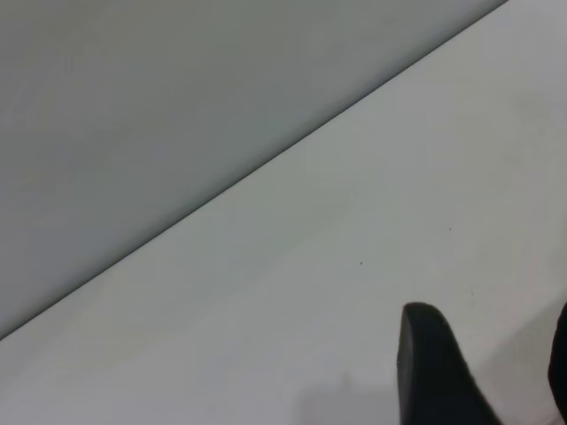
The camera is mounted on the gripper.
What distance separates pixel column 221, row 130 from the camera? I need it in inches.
18 inches
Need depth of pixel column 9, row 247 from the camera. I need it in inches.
17 inches
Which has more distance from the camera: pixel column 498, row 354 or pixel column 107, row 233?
pixel column 107, row 233
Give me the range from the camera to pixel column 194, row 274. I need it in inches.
18 inches
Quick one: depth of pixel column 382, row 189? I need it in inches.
18 inches
